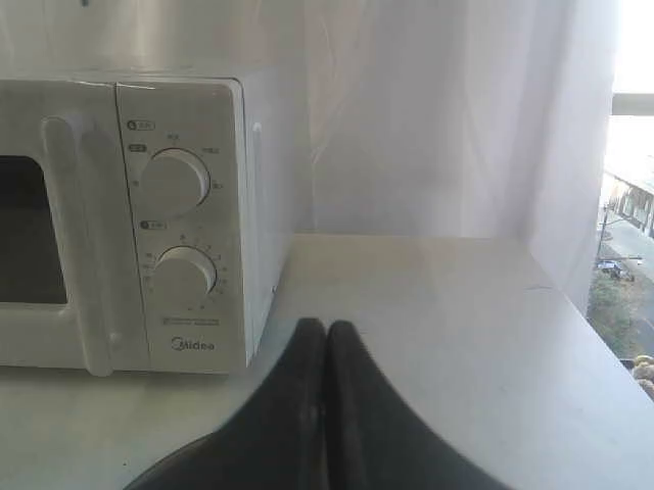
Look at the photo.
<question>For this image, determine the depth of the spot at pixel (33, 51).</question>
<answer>70.2 cm</answer>
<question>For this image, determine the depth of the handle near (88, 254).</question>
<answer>37.4 cm</answer>
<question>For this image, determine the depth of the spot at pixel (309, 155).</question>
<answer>72.2 cm</answer>
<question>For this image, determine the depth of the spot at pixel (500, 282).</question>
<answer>61.9 cm</answer>
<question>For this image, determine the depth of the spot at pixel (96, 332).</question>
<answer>40.2 cm</answer>
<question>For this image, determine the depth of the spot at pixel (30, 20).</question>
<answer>68.8 cm</answer>
